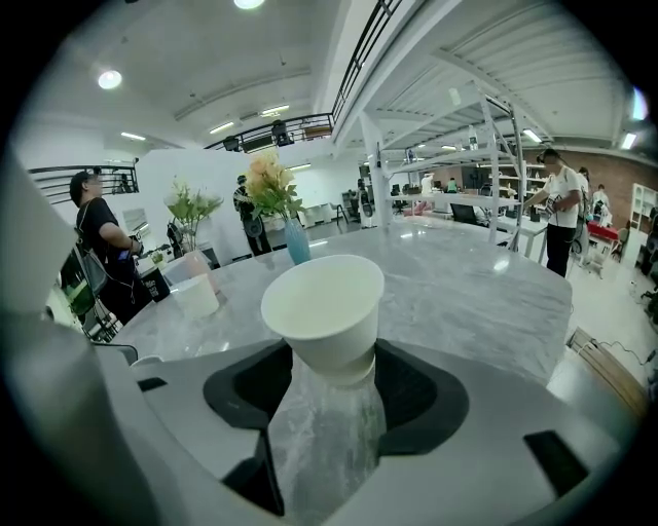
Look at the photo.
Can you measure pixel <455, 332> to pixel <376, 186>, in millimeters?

2939 mm

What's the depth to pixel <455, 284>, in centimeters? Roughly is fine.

21 cm

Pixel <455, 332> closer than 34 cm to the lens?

Yes

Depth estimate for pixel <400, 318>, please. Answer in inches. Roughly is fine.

7 in

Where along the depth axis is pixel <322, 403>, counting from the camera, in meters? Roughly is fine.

0.11 m

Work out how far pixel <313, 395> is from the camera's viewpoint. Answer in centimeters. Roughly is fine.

12 cm

